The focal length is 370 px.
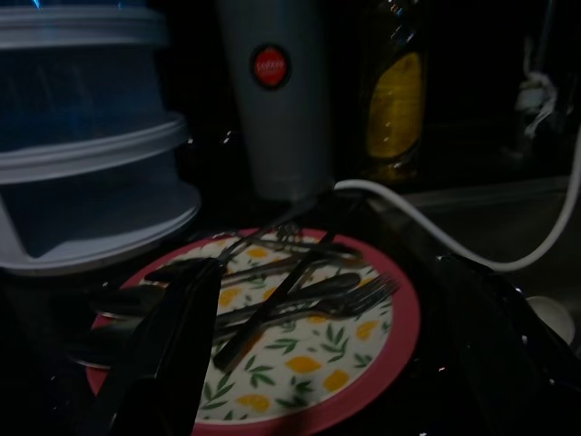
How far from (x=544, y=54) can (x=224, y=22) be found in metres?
0.429

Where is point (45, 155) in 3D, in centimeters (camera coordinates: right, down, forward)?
(-21.1, -4.8, 30.9)

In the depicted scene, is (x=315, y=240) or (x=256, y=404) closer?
(x=256, y=404)

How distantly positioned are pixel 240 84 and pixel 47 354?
31.9 centimetres

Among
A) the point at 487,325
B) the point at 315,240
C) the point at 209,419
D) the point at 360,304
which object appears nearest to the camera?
the point at 487,325

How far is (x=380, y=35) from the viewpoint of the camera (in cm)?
47.1

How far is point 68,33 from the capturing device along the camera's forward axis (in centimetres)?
29.3

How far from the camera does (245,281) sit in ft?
0.986

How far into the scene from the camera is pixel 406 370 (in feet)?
0.721

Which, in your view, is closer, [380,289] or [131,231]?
[380,289]

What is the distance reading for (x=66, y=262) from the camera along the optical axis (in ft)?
1.136

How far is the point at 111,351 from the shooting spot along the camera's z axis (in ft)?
0.713

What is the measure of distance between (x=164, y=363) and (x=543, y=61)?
2.044ft

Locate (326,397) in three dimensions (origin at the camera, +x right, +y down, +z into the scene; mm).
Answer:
(15, 94, 190)

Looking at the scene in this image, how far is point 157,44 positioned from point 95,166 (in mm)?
137

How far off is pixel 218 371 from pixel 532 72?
22.28 inches

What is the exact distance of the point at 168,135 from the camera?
37.3cm

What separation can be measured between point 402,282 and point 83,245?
30.7 centimetres

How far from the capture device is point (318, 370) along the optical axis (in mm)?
212

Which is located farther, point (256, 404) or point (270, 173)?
point (270, 173)

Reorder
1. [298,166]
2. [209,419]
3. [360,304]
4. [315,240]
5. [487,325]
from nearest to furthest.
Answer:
[487,325]
[209,419]
[360,304]
[315,240]
[298,166]

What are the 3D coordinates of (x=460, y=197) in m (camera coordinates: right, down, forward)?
(0.226, -0.022, 0.517)

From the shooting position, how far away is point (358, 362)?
21.1 cm
